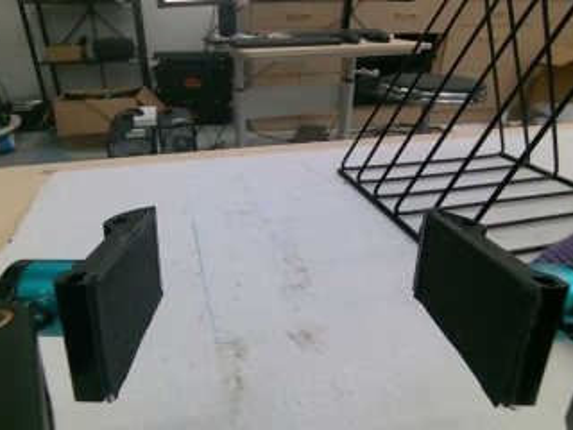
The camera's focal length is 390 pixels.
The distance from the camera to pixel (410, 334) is 20.3 centimeters.
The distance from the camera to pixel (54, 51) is 246.4 centimeters.
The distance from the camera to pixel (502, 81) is 278.1 centimeters.
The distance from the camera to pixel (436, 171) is 39.8 centimeters.
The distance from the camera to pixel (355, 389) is 17.3 centimeters.
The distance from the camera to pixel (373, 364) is 18.5 centimeters.
